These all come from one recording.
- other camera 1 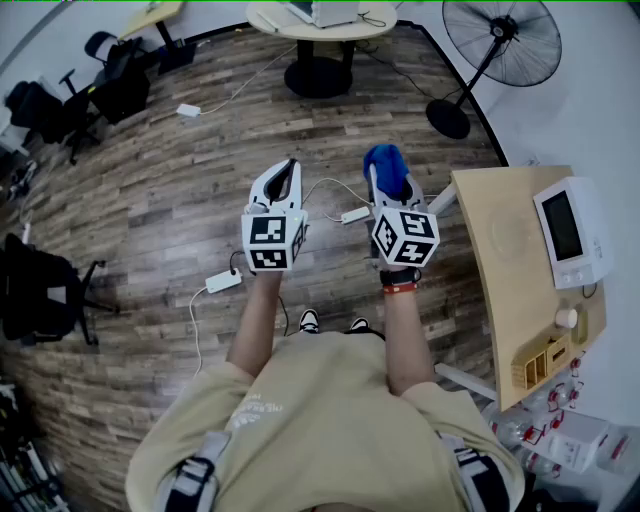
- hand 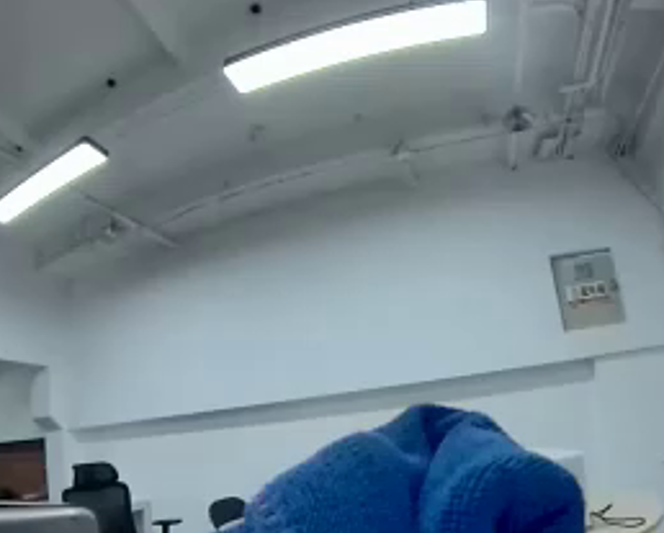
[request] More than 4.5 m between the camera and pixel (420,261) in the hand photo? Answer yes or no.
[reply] No.
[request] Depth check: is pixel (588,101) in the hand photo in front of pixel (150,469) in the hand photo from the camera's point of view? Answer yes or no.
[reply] Yes.
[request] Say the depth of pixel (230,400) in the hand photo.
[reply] 3.02 m.
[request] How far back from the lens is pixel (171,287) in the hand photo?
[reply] 3.64 m.
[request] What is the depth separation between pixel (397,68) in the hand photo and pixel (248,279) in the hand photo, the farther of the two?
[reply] 0.80 m.
